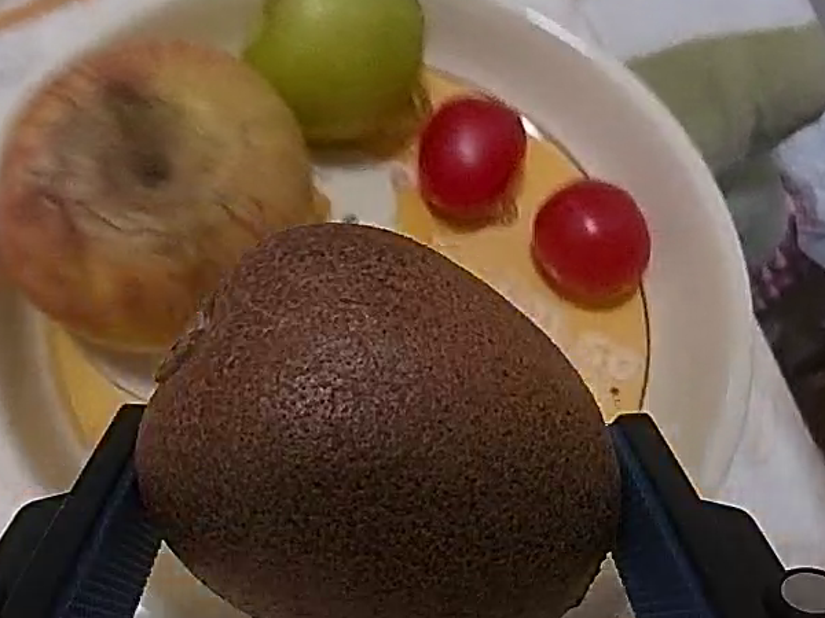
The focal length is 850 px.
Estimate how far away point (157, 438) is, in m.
0.092
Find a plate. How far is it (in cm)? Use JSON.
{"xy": [685, 192], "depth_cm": 22.9}
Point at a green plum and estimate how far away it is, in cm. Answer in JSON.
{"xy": [341, 48], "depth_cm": 21.3}
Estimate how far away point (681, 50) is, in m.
0.461
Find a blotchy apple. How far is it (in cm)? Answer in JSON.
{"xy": [149, 206], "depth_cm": 16.3}
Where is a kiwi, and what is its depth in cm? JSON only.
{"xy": [382, 453], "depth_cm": 8.6}
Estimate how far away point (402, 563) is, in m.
0.086
